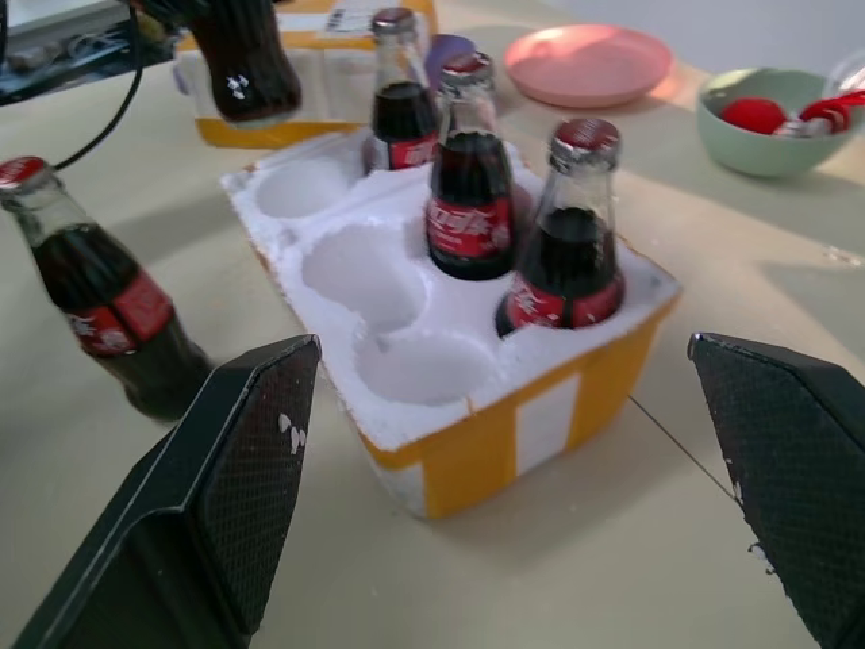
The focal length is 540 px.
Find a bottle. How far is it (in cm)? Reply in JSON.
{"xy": [125, 323], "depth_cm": 29.0}
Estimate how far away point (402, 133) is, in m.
0.354
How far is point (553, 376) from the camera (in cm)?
24.0
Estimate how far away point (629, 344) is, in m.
0.259
